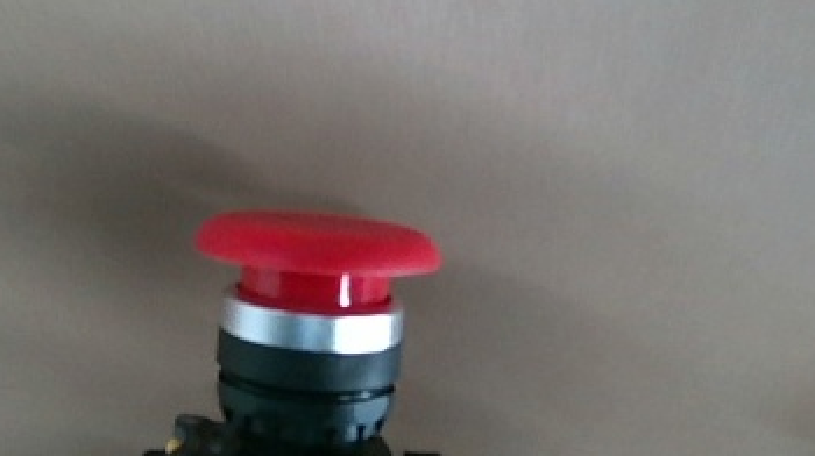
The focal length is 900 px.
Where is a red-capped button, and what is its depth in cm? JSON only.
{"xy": [308, 259], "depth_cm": 13.9}
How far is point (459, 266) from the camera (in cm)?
18.3
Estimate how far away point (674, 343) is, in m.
0.188
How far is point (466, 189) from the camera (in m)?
0.180
